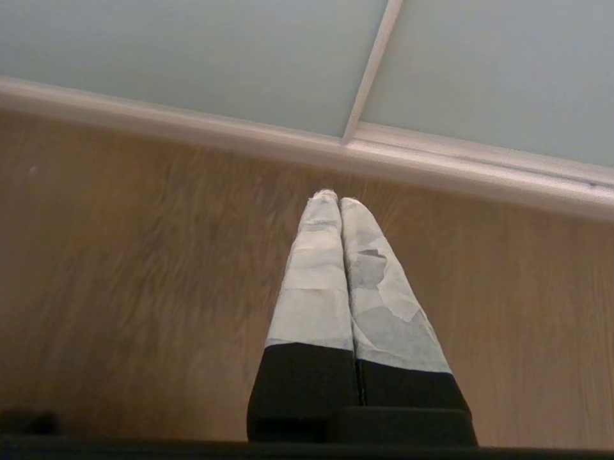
> From where the camera sits, does pixel (x=241, y=33) lie nearer than pixel (x=511, y=222)?
Yes.
> From where the camera sits, does pixel (x=595, y=324) lie nearer than pixel (x=150, y=90)?
No.
> What's the depth to pixel (x=102, y=314)? Give it in cm. Roughly is fine. Say it as you would aloud.
Sixty-eight centimetres.
> Report the depth value at pixel (x=588, y=144). Give it in cm. Roughly is fine. Say it as you would aloud.
Sixty-two centimetres.
> Tell me the distance from the viewpoint to pixel (x=38, y=391). Give it in cm. Roughly is fine. Say it as you would aloud.
Sixty-four centimetres.
> I need the actual distance from pixel (x=241, y=33) to pixel (x=150, y=90), not the on-screen one. Give it in cm. Roughly is fine. Say it as you would aloud.
Twenty-four centimetres.
> What is the distance between pixel (x=38, y=391) and pixel (x=511, y=222), measured point to point? Give it in cm. Roughly is fine. Say it as you would aloud.
Ninety-one centimetres.
